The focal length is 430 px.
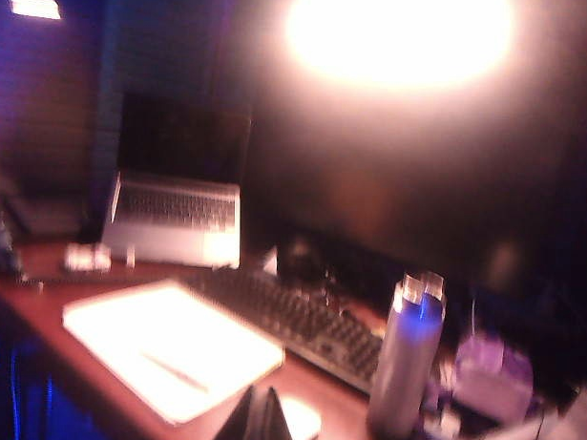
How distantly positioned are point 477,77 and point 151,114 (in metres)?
0.792

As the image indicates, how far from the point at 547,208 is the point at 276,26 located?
0.743 m

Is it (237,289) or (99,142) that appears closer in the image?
(237,289)

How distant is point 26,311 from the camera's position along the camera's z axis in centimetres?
73.5

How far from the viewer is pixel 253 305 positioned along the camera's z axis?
83.8cm

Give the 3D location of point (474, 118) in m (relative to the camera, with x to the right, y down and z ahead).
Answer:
(0.341, -0.190, 0.810)

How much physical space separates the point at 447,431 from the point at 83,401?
0.502m

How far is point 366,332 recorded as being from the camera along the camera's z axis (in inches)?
30.54

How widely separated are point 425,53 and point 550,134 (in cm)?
27.8

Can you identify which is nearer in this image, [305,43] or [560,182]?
[560,182]

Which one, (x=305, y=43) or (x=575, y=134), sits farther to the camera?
(x=305, y=43)

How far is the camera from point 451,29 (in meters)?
0.817

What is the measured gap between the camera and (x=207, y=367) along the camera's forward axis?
652mm

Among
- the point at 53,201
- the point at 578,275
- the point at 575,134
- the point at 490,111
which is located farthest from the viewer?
the point at 53,201

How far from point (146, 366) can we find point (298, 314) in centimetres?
28.8

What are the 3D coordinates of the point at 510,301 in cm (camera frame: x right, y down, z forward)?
(51.7, 19.4, 102.8)

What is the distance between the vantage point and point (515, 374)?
629 mm

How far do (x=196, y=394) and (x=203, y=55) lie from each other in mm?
1027

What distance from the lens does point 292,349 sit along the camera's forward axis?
0.724 meters

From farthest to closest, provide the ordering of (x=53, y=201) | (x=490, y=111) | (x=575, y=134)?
(x=53, y=201)
(x=490, y=111)
(x=575, y=134)

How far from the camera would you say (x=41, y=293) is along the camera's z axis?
2.635 feet

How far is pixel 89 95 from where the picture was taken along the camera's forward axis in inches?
45.98

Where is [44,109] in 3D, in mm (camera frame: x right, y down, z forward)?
(-632, -281, 1121)
